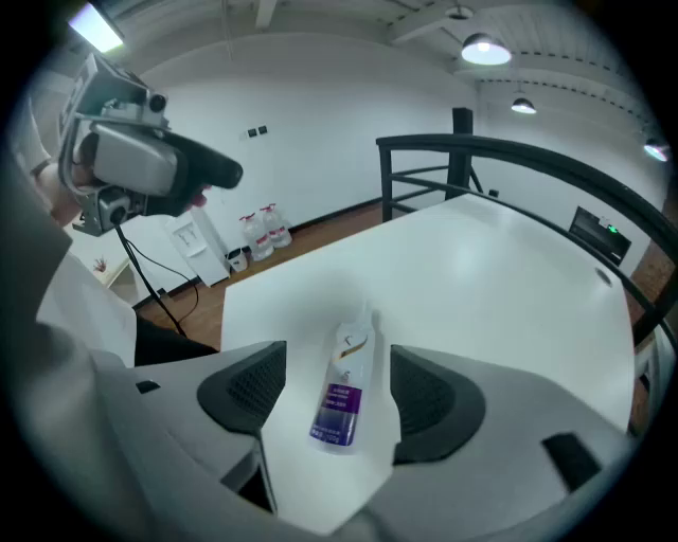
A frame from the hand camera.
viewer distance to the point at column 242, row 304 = 24.2 cm
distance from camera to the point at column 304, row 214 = 221.7 cm
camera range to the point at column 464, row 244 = 26.4 cm
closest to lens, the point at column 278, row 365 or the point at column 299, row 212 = the point at column 278, row 365
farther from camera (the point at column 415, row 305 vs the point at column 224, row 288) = the point at column 224, row 288
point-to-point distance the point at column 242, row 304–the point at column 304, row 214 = 214.8 cm
